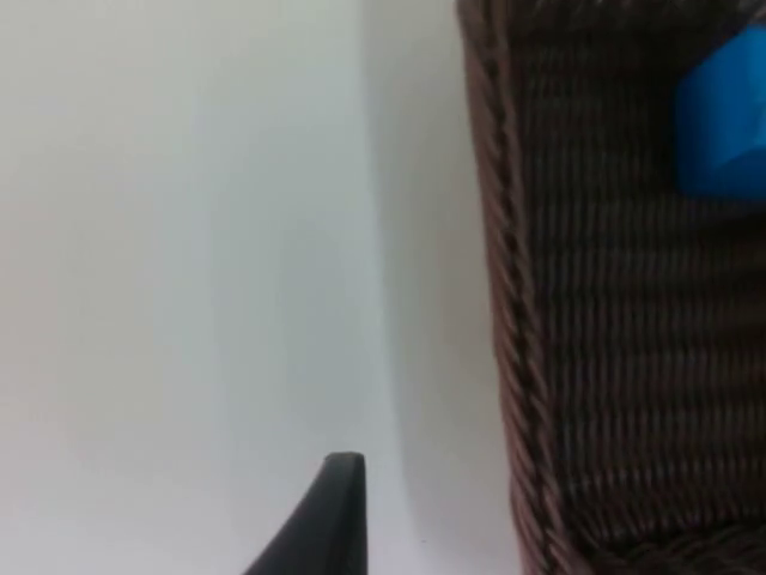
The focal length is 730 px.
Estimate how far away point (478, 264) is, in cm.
33.7
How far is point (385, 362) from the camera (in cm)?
32.1
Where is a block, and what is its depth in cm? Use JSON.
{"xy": [724, 120], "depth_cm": 30.1}
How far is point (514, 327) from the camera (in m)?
0.26
